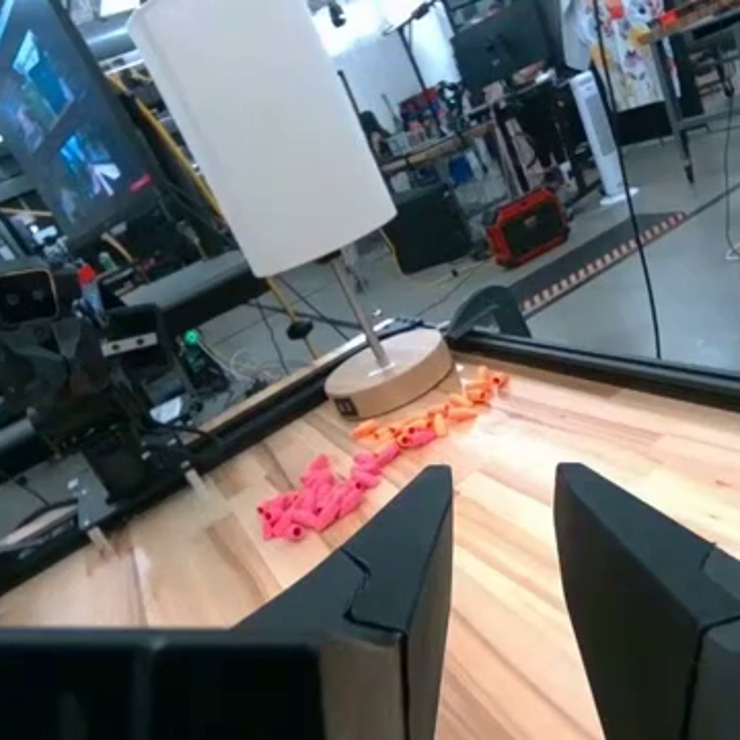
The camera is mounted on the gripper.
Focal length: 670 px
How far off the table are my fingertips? 19.1 centimetres.
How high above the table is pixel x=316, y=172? 23.6 centimetres.
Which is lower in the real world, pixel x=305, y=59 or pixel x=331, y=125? Pixel x=331, y=125.
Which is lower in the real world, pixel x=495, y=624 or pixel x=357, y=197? Pixel x=495, y=624.
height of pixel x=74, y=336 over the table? 20.2 centimetres.
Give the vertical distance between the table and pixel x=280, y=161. 25.6 centimetres.
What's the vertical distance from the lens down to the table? 25.0 centimetres.
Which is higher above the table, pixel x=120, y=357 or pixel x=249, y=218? Pixel x=249, y=218.
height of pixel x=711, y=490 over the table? 0.0 centimetres.
